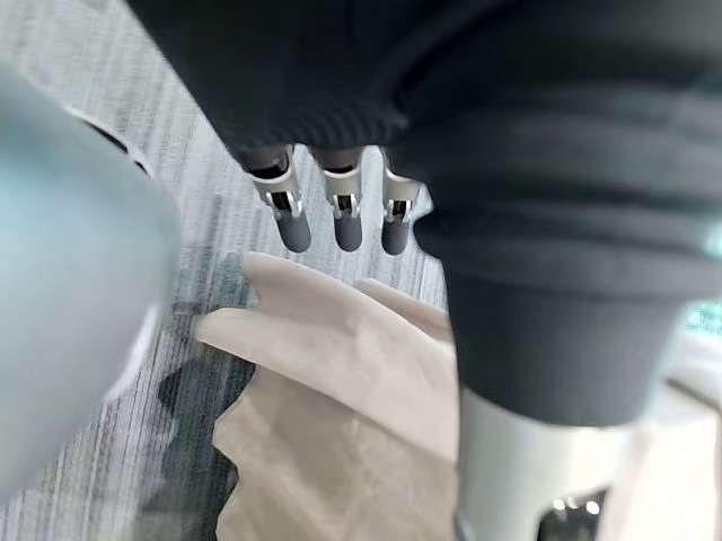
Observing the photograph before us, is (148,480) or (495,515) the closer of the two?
(495,515)

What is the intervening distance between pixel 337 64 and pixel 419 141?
2.0 cm

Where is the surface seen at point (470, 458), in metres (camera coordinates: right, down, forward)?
(0.026, 0.045, 0.087)

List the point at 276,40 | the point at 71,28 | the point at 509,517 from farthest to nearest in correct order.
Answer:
the point at 71,28 > the point at 509,517 > the point at 276,40

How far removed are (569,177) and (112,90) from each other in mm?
585

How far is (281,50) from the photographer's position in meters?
0.062

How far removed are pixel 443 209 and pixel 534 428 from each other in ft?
0.168

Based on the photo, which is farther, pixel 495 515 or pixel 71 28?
pixel 71 28

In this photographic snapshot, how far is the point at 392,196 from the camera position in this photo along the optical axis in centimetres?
15.0

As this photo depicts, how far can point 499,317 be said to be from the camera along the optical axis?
2.75 inches

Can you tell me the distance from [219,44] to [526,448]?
0.339 feet

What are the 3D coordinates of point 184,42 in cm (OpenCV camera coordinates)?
(-3.5, -4.5, 6.5)

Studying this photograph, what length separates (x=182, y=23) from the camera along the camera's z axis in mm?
62

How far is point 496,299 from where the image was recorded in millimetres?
69

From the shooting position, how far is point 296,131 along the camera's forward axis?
0.272 ft

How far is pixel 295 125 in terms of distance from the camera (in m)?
0.081

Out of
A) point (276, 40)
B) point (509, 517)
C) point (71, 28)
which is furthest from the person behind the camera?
point (71, 28)

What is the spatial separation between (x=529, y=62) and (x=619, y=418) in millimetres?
69

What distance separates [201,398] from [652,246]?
0.596 metres

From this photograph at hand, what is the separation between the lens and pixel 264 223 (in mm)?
536

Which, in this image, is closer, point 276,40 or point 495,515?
point 276,40

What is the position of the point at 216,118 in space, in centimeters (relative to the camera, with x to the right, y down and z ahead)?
(-3.8, -4.1, 8.5)

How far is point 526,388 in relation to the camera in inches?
2.84
